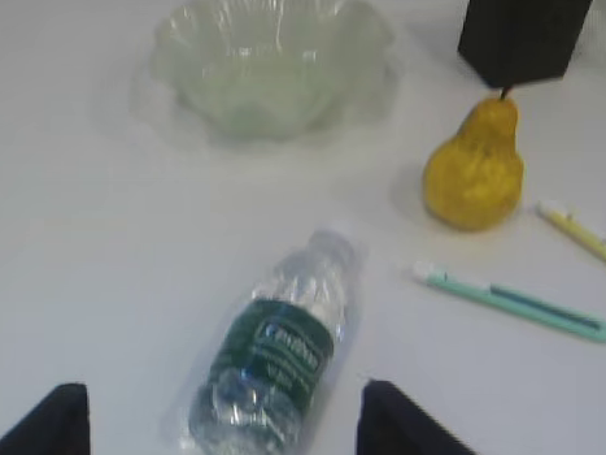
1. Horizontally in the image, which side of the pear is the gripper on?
left
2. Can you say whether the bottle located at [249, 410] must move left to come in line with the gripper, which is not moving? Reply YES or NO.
YES
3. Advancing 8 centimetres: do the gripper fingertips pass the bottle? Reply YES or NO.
NO
